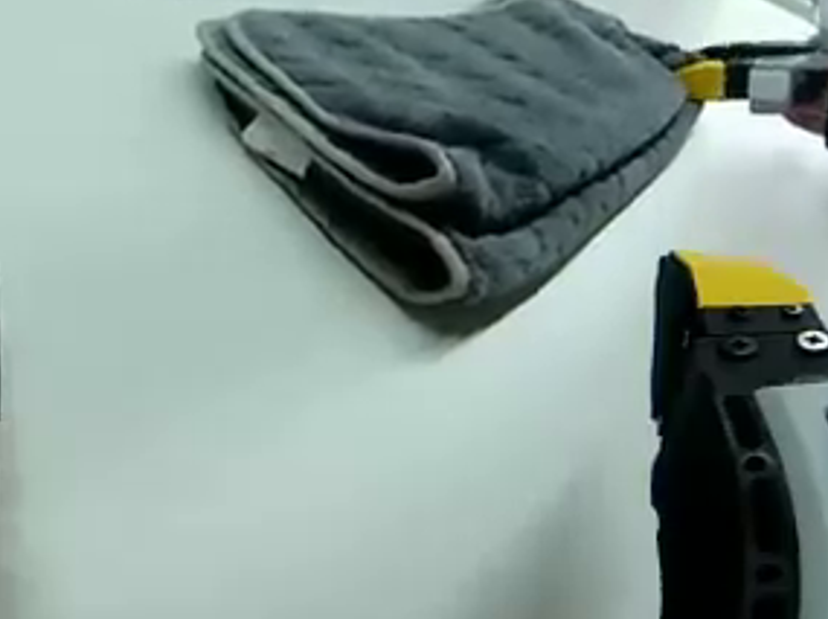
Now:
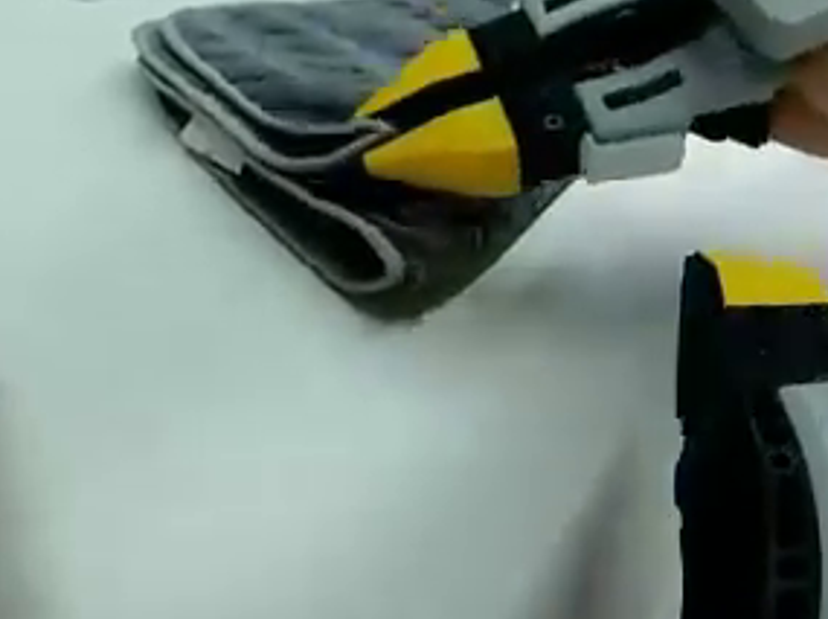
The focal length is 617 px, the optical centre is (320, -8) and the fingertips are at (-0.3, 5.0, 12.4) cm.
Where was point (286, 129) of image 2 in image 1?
[355, 135]
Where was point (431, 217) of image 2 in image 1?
[494, 231]
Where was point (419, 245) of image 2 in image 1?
[484, 258]
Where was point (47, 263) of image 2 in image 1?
[95, 252]
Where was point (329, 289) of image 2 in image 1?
[387, 297]
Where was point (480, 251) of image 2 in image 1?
[539, 266]
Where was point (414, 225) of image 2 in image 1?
[479, 238]
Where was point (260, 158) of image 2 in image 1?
[331, 160]
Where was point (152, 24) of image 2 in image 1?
[216, 22]
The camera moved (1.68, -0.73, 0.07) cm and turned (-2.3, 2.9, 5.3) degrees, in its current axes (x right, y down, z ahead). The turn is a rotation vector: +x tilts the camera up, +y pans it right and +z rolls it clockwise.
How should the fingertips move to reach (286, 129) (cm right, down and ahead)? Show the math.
Match in image 1: (355, 135)
Lens distortion: small
Without the rotation = (355, 135) rotated by (2.3, -2.9, -5.3) degrees = (335, 107)
Parallax in x = 335 - 286 = 49 px
Pixels from centre = 335 - 320 = 15 px
Depth = (focal length * move right - pixels from centre * move ahead) / parallax = (617 * 1.68 - 15 * 0.07) / 49 = (1036.56 - 1.05) / 49 = 1035.51 / 49 = 21.1 cm
Right of the camera = (x - centre x) * depth / focal length = (286 - 320) * 21.1 / 617 = -1.2 cm
Down from the camera = (y - centre y) * depth / focal length = (129 - (-8)) * 21.1 / 617 = 4.7 cm
From the fingertips = (right, down, depth) - fingertips = (-1.2, 4.7, 21.1) - (-0.3, 5.0, 12.4) = (-0.9, -0.3, 8.7) cm
Between the fingers? no
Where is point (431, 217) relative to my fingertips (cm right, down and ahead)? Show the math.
Match in image 1: (494, 231)
Lens distortion: too large to triangulate
Estimated depth ~ 19.6 cm
Right of the camera ~ 3.7 cm
Down from the camera ~ 7.6 cm
From the fingertips = (right, down, depth) - fingertips = (3.7, 7.6, 19.6) - (-0.3, 5.0, 12.4) = (4.0, 2.6, 7.2) cm
Between the fingers? no
